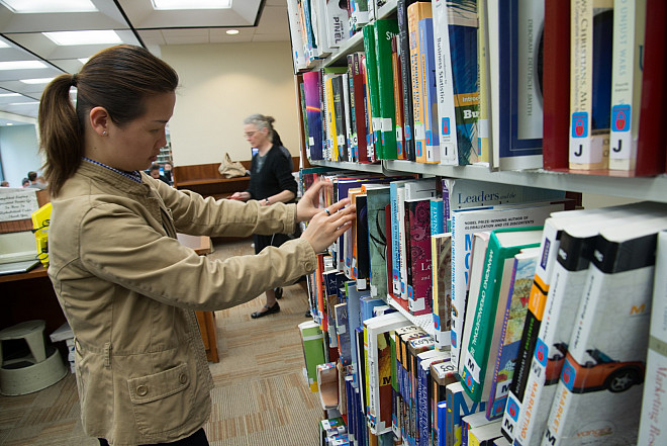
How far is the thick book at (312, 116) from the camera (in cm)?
155.7
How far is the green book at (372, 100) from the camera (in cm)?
99.4
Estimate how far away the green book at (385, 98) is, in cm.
95.1
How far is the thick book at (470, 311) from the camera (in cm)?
65.6
